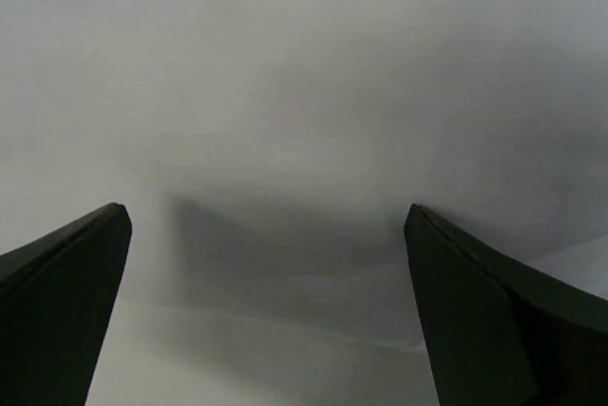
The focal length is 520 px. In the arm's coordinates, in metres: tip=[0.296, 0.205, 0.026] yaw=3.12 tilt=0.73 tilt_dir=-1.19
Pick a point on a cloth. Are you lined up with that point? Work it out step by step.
Cloth: pixel (266, 41)
Going straight down, the gripper lands at: (283, 204)
Error right in the picture ≈ -0.005 m
Error up in the picture ≈ 0.050 m
Picture right, in the arm's axes = (cos(yaw), sin(yaw)) = (cos(3.12), sin(3.12)) = (-1.000, 0.022)
Picture up, in the arm's axes = (-sin(yaw), cos(yaw)) = (-0.022, -1.000)
Move = error right × picture right + error up × picture up = -0.005 × (-1.000, 0.022) + 0.050 × (-0.022, -1.000) = (0.004, -0.050) m
Goal = tip + move = (0.296, 0.205) + (0.004, -0.050) = (0.300, 0.155) m
Distance to move = √(0.004² + (-0.050)²) = 0.050 m
Lined up (within 0.02 m)? 0.050 ≥ 0.02, so no
